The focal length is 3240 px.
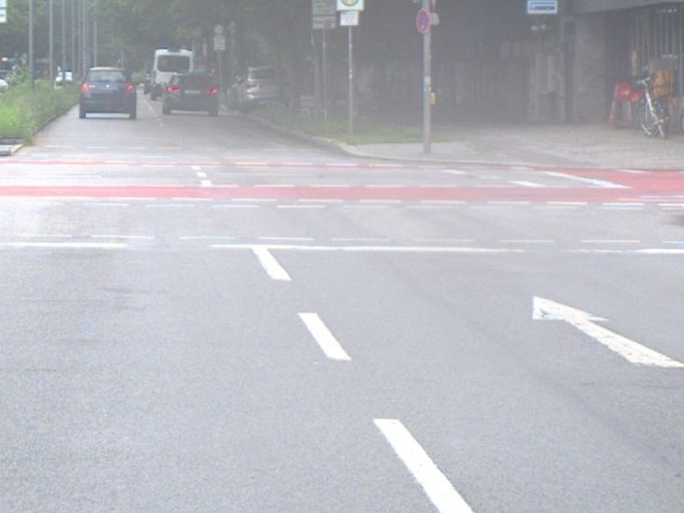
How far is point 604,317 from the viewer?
20289mm

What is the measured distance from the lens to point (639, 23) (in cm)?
7194

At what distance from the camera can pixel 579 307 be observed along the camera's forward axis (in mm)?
21119

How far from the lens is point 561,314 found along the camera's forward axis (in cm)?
2043

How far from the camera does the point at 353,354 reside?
17334 millimetres
